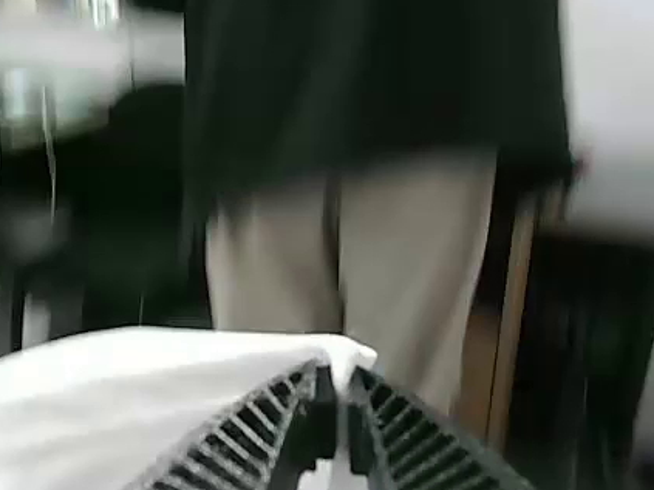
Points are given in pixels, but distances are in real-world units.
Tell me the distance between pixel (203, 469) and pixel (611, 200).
About 1.37 meters

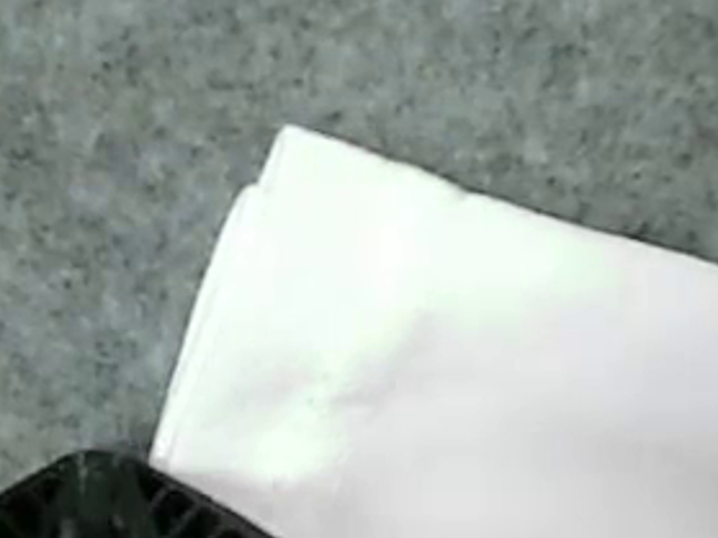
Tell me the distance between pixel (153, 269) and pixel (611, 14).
About 0.05 meters

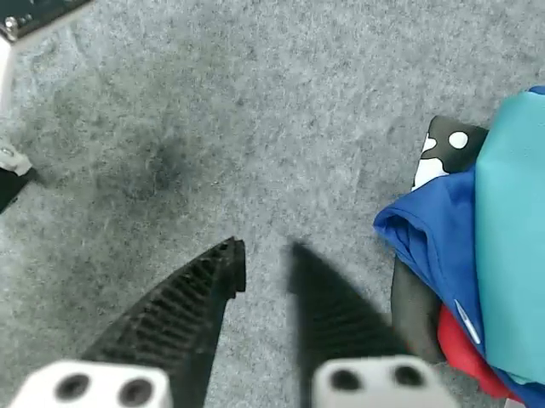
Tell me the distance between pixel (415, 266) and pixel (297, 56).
About 0.14 meters

